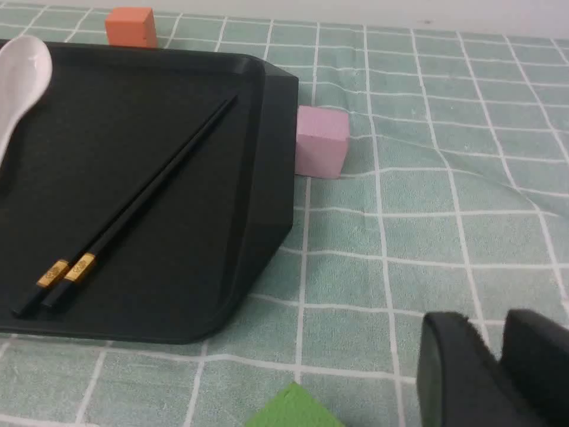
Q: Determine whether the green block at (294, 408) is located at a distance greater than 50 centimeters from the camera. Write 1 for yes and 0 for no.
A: 0
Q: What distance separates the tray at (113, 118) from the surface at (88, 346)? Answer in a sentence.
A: The tray at (113, 118) and the surface at (88, 346) sit about 20.8 centimeters from each other.
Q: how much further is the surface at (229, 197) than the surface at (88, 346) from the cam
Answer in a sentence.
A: The surface at (229, 197) sits deeper in the scene than the surface at (88, 346), by 8.7 centimeters.
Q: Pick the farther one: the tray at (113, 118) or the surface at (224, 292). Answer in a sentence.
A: Between the tray at (113, 118) and the surface at (224, 292), the more distant from the lens is the tray at (113, 118).
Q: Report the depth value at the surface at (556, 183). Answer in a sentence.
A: The distance between the camera and the surface at (556, 183) comes out to 39.6 centimeters.
